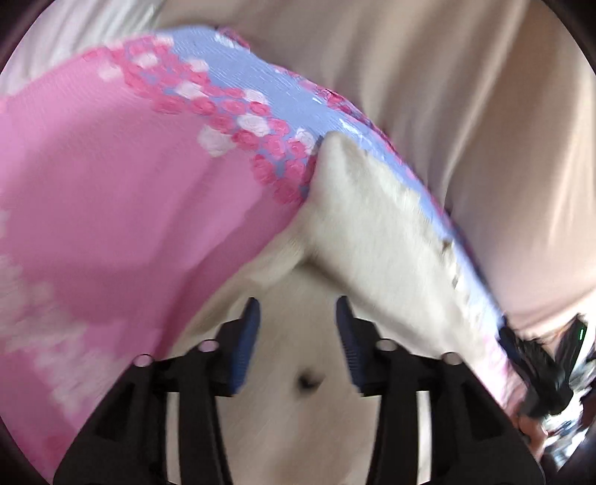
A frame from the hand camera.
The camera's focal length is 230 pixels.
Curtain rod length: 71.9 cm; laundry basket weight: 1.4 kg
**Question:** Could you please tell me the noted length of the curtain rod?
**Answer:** 71.9 cm

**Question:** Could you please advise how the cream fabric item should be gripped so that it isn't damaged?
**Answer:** Gently pinch a fold of it

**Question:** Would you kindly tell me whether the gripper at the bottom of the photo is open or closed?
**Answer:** Open

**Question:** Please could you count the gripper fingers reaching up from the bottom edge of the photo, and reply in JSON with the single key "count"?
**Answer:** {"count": 2}

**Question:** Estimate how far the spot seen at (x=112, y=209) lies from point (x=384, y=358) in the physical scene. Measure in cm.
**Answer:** 17.3 cm.

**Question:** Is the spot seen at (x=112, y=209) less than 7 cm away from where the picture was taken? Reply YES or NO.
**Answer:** NO.

